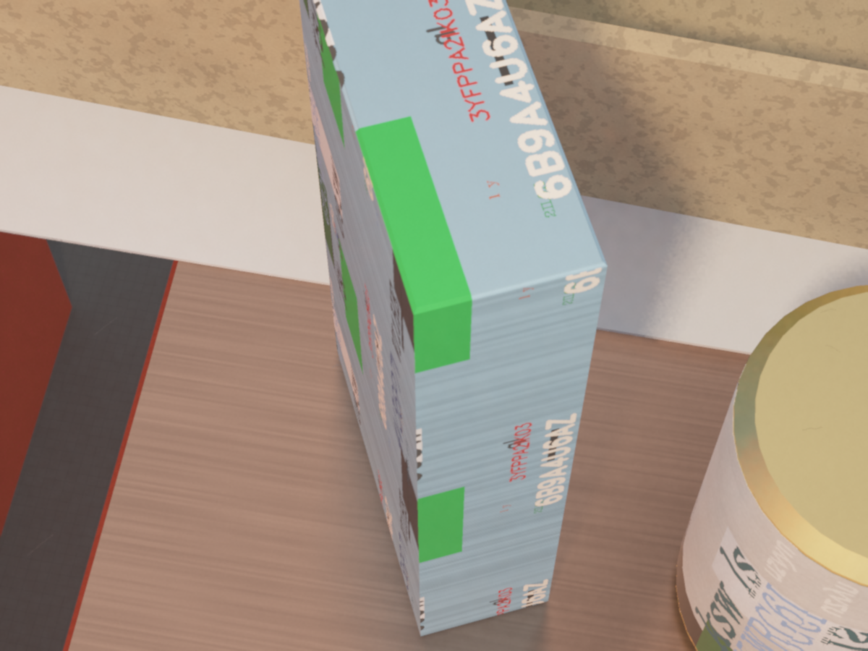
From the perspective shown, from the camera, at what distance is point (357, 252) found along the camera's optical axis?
1.231 ft

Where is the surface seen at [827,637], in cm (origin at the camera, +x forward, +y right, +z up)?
(39.4, 8.9, -7.1)

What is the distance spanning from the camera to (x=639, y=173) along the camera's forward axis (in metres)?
0.513

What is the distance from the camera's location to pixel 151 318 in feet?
4.609

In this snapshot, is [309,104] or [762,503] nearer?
[762,503]

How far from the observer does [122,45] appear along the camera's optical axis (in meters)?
0.515

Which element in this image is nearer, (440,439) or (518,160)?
(518,160)

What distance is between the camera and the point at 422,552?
1.346 feet

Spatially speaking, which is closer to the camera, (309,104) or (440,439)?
(440,439)

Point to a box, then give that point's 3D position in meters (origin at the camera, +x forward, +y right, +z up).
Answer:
[453,289], at (0.306, 0.004, 0.006)

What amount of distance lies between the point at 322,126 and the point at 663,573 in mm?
169

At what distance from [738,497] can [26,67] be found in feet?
0.899

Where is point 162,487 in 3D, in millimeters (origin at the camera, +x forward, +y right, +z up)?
(487, -76, -45)

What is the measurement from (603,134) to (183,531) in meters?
0.164

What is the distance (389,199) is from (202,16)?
0.649 feet

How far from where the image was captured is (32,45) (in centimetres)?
52.5

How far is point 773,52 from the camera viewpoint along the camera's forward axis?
0.552m

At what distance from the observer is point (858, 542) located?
14.27 inches
